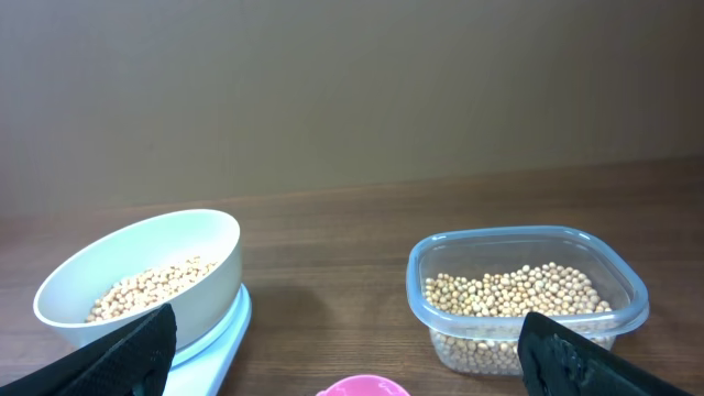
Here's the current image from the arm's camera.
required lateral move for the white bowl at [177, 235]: Left
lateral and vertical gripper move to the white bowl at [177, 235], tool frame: Left: 19.0 cm and down: 13.0 cm
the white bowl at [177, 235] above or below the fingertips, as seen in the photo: Above
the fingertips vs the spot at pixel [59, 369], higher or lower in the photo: Higher
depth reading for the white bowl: 39.3 cm
